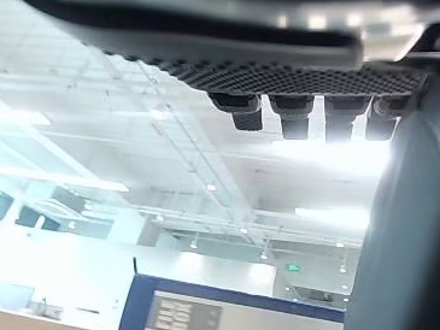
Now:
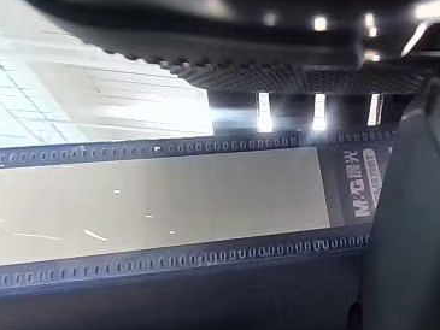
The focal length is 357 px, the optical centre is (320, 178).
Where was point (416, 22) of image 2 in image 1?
moved
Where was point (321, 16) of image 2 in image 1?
moved
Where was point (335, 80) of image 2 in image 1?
on the gripper
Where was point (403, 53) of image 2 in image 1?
on the gripper
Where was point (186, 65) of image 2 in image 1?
on the gripper
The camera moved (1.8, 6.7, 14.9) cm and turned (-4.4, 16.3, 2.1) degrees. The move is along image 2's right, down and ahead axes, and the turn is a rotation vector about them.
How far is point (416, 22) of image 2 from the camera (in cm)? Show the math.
Match in image 1: it moved, so can't triangulate
Depth: about 4.8 cm
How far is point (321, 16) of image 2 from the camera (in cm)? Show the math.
Match in image 1: it moved, so can't triangulate
Depth: about 4.7 cm
